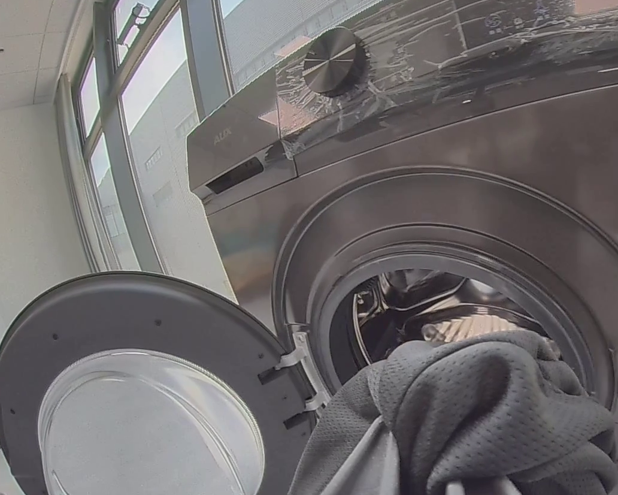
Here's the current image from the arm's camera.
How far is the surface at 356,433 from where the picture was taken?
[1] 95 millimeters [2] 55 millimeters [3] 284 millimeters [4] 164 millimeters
[1] 95 millimeters
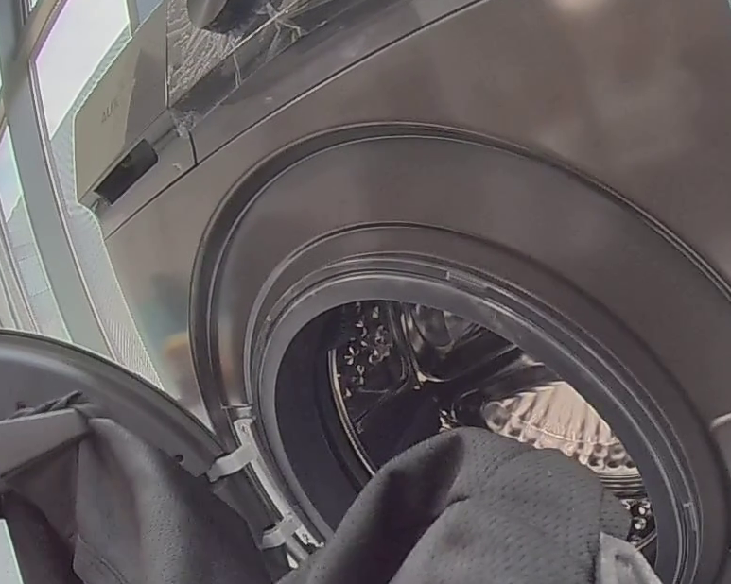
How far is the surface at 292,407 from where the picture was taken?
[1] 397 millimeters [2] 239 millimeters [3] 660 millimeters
[1] 397 millimeters
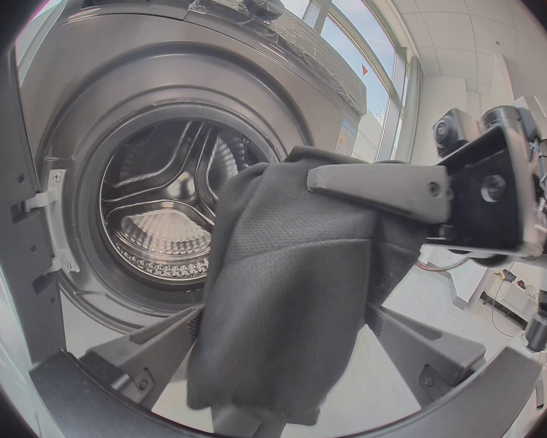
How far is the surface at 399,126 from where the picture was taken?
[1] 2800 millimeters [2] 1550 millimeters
[2] 1550 millimeters
